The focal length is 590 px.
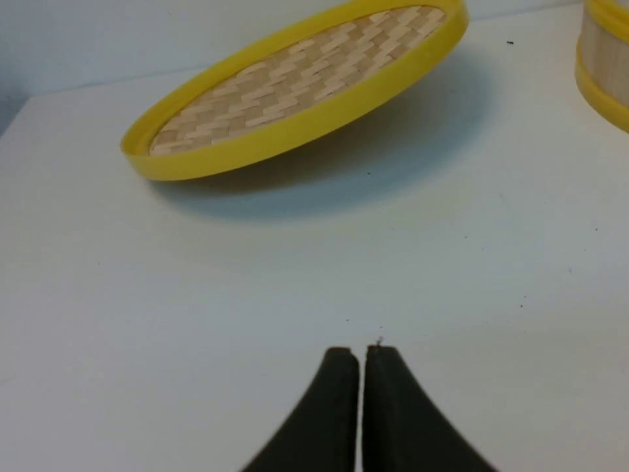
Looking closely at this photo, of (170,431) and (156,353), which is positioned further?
(156,353)

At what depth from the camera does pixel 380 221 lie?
33.9cm

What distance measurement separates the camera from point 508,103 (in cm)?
41.3

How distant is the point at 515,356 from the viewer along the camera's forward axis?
0.252 meters

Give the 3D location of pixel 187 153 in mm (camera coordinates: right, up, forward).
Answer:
(-68, 45, 325)

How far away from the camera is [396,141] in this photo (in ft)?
1.313

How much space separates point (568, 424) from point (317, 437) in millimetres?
178

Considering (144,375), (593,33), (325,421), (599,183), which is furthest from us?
(593,33)

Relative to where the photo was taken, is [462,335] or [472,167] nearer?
[462,335]

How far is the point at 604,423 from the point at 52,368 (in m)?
0.252

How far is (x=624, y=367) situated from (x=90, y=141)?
1.337 feet

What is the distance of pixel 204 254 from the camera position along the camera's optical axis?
1.131ft

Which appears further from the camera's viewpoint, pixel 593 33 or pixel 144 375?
pixel 593 33

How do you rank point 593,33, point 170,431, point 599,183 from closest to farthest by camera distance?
point 170,431, point 599,183, point 593,33

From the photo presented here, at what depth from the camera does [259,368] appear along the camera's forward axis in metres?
0.273

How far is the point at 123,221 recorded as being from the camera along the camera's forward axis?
0.385m

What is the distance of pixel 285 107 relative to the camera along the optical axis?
368 mm

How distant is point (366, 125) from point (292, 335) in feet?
0.638

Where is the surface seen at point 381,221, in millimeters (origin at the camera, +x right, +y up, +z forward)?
(38, 9, 339)

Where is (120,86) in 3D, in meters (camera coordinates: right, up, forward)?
(-0.175, 0.136, 0.553)

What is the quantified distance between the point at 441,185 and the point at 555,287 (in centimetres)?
10.3

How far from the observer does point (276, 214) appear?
0.362m
